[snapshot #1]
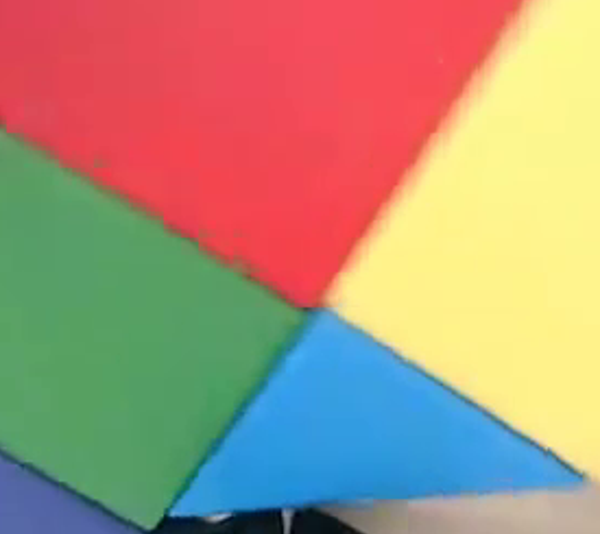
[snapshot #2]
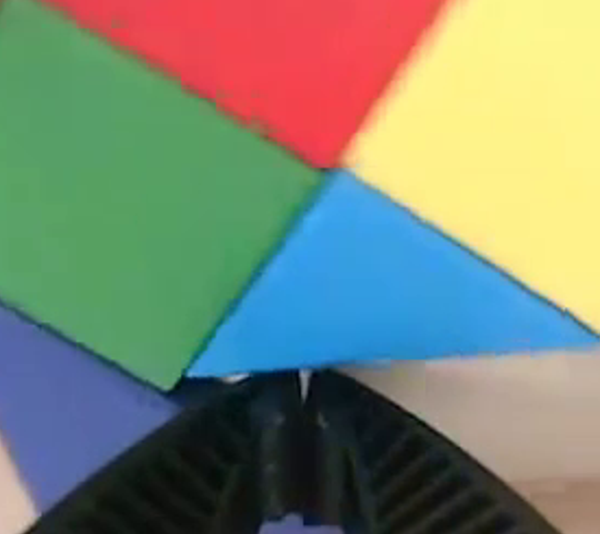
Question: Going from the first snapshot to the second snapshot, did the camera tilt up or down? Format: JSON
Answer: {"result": "down"}

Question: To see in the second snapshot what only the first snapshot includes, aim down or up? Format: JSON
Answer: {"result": "up"}

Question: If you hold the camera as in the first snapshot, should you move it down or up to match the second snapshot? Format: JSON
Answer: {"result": "down"}

